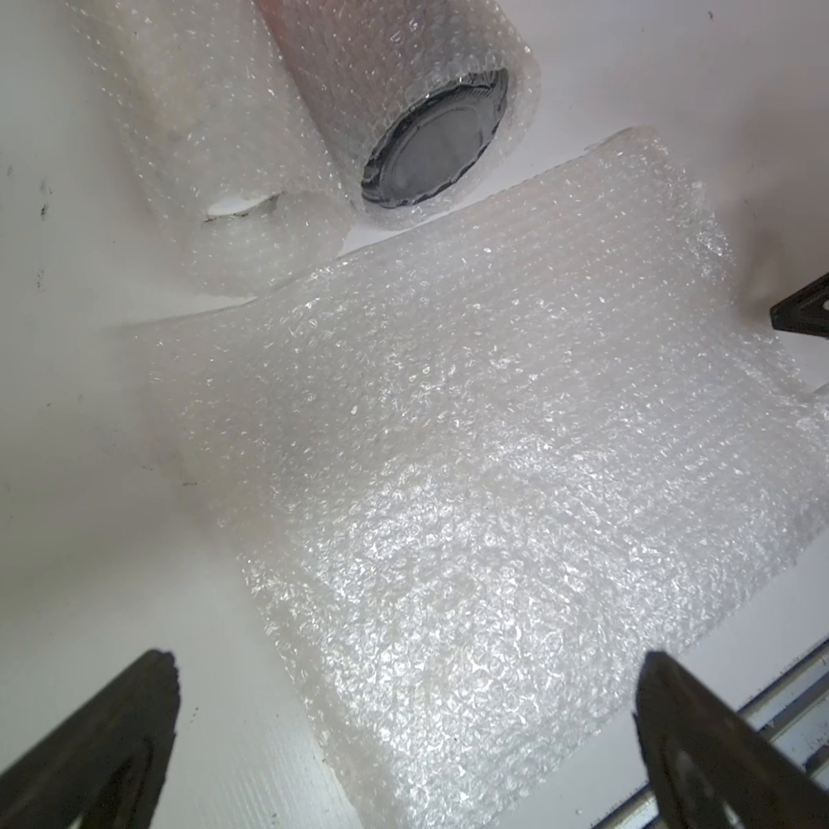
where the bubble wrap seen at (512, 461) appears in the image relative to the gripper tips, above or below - above
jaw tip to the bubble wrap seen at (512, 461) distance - 8 inches
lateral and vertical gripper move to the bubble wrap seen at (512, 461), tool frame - right by 3 inches, down by 3 inches
